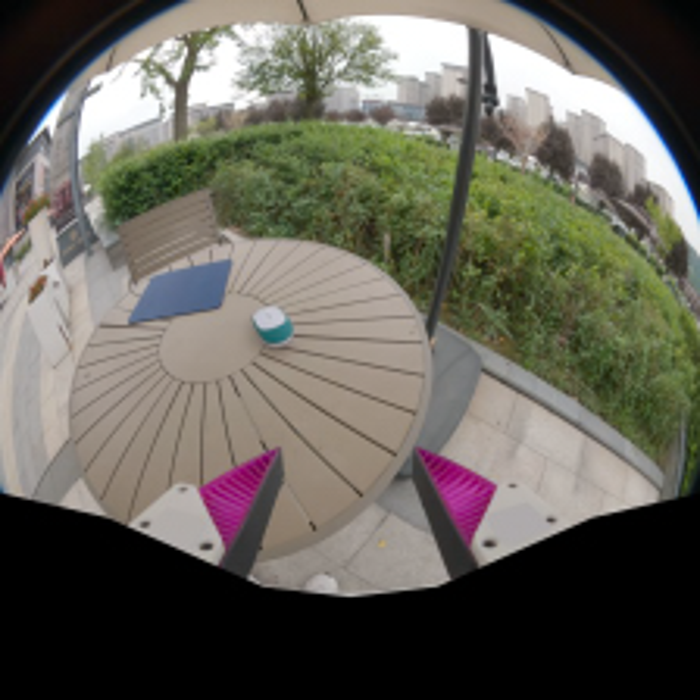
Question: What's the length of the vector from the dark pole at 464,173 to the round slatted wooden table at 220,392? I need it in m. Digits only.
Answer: 0.842

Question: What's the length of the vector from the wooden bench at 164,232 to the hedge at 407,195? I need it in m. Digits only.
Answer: 1.454

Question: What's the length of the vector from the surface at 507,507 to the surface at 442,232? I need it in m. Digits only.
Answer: 1.563

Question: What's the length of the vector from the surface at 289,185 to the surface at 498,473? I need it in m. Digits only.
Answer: 2.656

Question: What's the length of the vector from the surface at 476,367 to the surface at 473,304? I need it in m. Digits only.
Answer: 0.399

